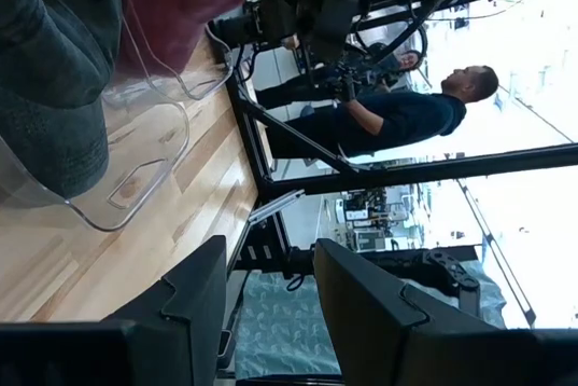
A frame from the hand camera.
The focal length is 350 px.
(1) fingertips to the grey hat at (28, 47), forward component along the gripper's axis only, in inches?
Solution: approximately 4.4 inches
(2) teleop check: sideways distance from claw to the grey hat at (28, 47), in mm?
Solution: left: 133 millimetres
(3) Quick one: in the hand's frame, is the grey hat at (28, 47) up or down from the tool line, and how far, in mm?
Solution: up: 67 millimetres
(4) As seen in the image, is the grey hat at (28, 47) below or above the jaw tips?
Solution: above
